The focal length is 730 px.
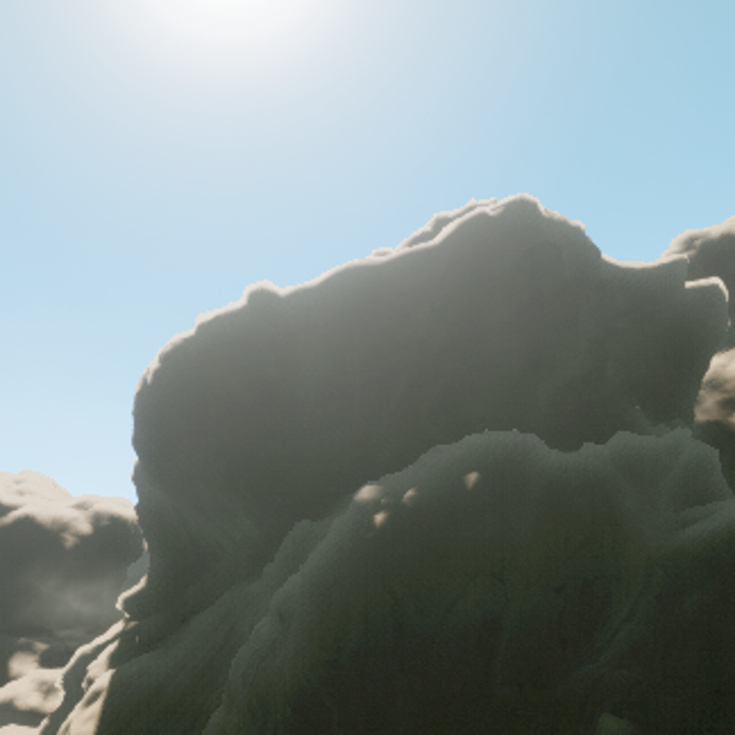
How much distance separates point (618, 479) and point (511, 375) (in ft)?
65.6

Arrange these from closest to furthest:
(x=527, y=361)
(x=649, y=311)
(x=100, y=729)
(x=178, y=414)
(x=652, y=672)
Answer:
(x=652, y=672) < (x=100, y=729) < (x=527, y=361) < (x=178, y=414) < (x=649, y=311)

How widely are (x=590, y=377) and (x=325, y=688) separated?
34.2 m

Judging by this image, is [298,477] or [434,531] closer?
[434,531]

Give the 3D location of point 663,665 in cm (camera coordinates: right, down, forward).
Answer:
(1221, 1232, 2788)

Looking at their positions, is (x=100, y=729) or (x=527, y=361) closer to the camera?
(x=100, y=729)

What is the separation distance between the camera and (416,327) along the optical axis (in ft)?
162

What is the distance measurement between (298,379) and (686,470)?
1073 inches

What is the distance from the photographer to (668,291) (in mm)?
60136

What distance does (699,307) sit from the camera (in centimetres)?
6122

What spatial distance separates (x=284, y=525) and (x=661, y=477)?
25.7m

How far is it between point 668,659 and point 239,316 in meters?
38.2

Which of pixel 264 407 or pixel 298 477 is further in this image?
pixel 264 407

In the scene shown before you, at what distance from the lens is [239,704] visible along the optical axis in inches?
1197

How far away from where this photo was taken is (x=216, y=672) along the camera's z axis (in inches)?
1698

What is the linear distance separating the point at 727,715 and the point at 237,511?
1466 inches

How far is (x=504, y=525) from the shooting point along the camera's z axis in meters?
30.0

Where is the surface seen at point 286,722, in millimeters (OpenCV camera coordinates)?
(-3217, 14206, 27513)

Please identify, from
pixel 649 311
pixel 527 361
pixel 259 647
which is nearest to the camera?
pixel 259 647

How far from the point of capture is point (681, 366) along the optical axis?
60472mm

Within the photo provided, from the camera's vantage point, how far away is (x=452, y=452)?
108ft

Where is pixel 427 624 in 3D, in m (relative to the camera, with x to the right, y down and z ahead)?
(2.45, 10.52, 28.22)

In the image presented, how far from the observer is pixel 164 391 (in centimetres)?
5550
